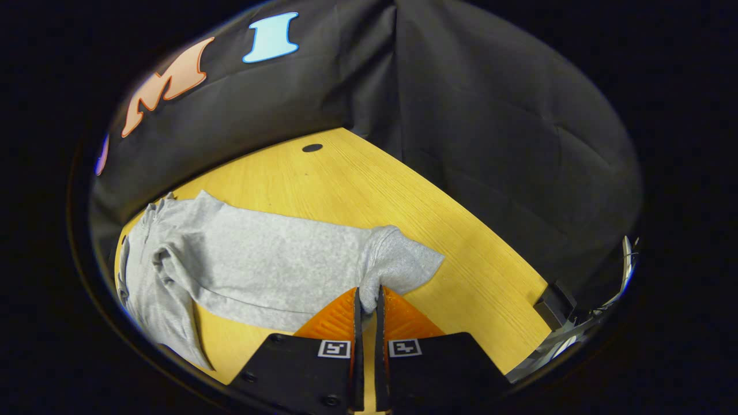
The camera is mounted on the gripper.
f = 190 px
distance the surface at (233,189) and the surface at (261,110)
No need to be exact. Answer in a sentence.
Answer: distance from the surface at (233,189) to the surface at (261,110) is roughly 30 centimetres
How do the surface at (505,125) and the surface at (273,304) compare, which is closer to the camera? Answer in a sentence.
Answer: Between the surface at (505,125) and the surface at (273,304), the one more in the foreground is the surface at (273,304).
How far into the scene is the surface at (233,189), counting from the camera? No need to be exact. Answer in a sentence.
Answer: The camera sees the surface at (233,189) at a depth of 32 centimetres.
